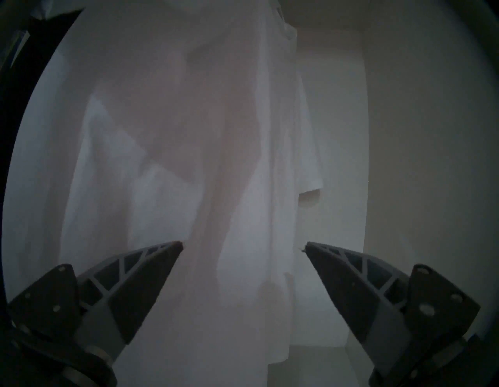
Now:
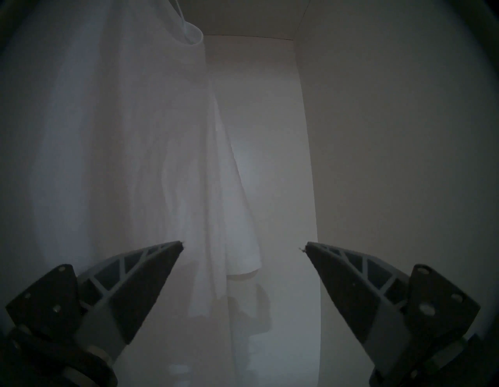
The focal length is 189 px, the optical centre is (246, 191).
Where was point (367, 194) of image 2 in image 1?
[403, 138]
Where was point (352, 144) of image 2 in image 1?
[396, 105]
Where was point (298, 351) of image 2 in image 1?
hidden
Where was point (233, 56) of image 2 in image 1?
[312, 40]
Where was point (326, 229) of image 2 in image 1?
[375, 171]
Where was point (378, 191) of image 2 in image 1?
[409, 135]
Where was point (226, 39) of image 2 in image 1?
[307, 27]
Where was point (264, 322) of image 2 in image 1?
[319, 237]
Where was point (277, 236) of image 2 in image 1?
[336, 175]
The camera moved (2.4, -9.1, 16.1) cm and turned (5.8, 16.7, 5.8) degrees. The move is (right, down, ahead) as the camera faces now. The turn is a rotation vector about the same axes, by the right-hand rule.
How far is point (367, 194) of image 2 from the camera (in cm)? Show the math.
Same point in image 1: (403, 138)
Lens distortion: too large to triangulate
Depth ~ 23.5 cm
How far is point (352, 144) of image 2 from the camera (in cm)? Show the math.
Same point in image 1: (396, 105)
Lens distortion: too large to triangulate
Depth ~ 25.8 cm
